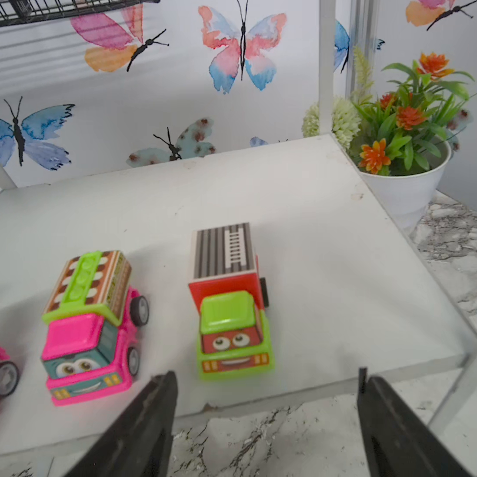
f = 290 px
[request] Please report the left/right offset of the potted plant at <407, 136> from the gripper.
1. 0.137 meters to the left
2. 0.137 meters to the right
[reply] 2.
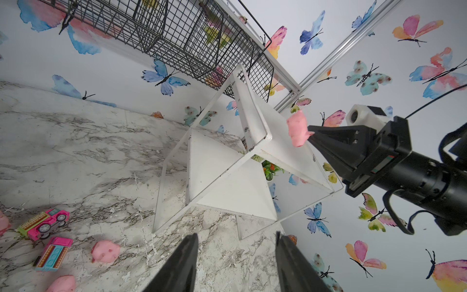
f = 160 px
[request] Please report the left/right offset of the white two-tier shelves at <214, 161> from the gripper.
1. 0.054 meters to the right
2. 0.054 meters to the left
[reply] 2.
